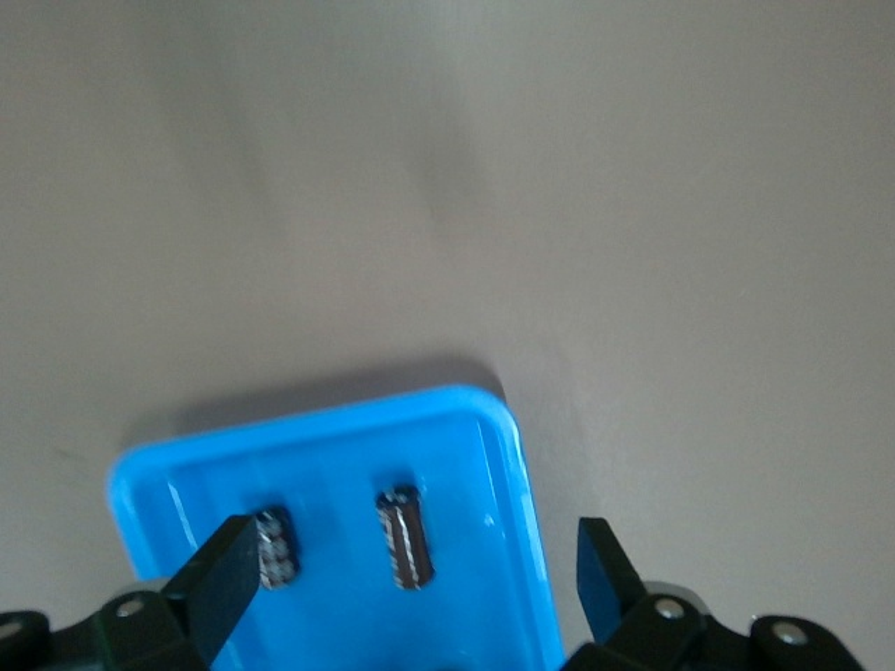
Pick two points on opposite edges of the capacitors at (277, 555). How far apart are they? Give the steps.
True size ≈ 5.1 cm
Opposite edges: (273, 506), (280, 586)
Size in pixels = √((280 − 273)² + (586 − 506)²) = 80 px
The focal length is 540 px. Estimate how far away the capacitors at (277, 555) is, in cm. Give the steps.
Distance from the camera = focal length × true size ÷ size in pixels = 540 × 5.1 ÷ 80 = 34.4 cm
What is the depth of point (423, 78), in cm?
30.7
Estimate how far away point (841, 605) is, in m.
0.381
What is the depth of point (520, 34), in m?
0.300
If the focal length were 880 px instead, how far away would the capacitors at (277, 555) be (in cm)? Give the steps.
Distance from the camera = focal length × true size ÷ size in pixels = 880 × 5.1 ÷ 80 = 56.1 cm
